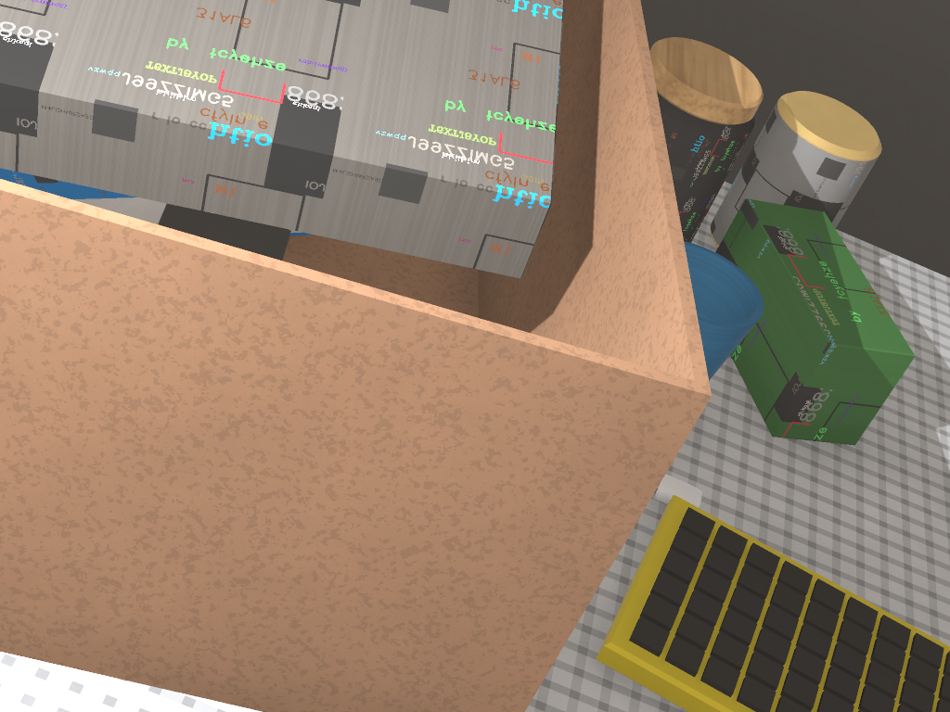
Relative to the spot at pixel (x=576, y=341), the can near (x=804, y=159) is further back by 12.0 inches.
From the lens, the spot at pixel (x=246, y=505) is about 24.7 inches away.
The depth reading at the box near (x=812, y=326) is 37.8 inches.
